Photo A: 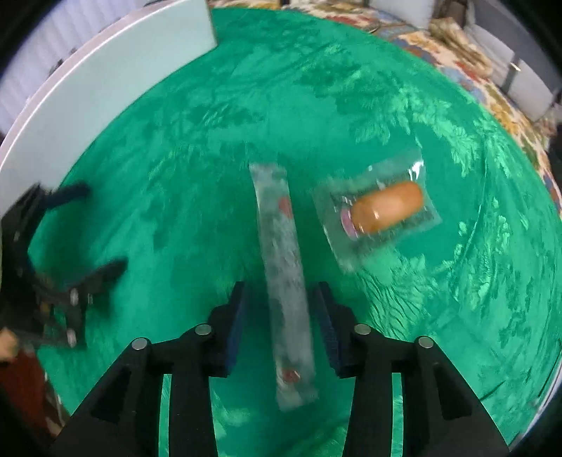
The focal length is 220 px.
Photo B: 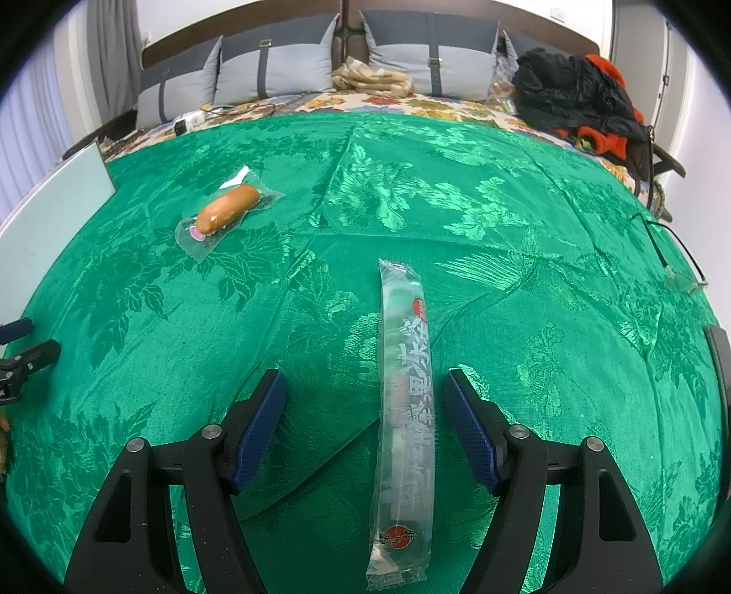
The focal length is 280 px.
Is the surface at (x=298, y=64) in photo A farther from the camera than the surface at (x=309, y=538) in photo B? Yes.
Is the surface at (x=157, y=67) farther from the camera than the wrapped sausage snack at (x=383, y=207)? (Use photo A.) Yes.
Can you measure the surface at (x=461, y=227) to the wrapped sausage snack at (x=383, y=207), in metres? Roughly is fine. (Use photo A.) 0.08
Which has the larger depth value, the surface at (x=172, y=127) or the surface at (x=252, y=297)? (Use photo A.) surface at (x=172, y=127)
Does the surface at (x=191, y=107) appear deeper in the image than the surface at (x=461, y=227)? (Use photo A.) Yes.
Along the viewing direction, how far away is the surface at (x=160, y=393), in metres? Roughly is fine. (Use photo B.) 0.12
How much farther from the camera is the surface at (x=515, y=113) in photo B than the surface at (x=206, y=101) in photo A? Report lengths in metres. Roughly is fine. 0.62
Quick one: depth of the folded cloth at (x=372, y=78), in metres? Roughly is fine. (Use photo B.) 0.80
